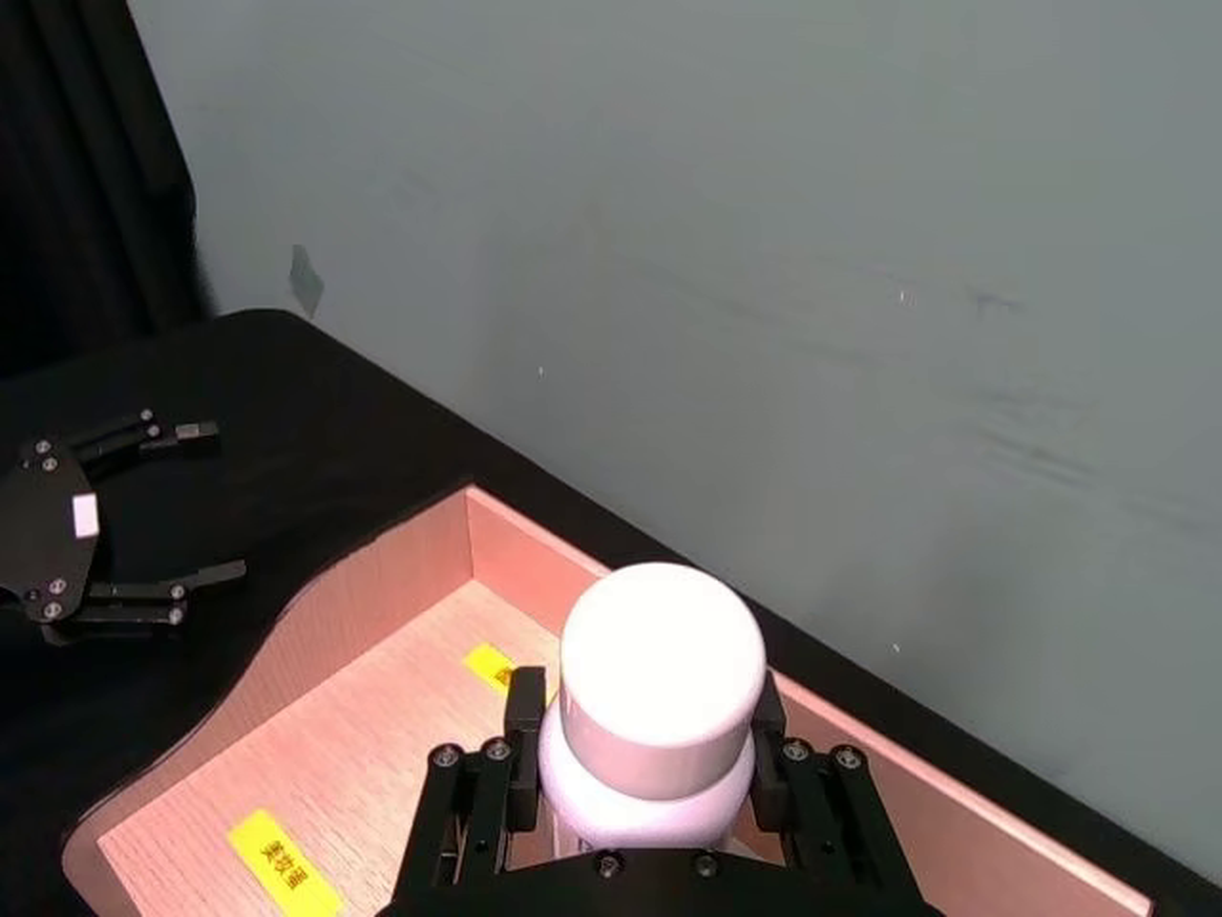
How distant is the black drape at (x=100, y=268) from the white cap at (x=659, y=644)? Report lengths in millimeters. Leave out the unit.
911
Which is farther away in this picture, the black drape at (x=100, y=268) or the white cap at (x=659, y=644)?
black drape
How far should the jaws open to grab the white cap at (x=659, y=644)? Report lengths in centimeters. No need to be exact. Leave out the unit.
3
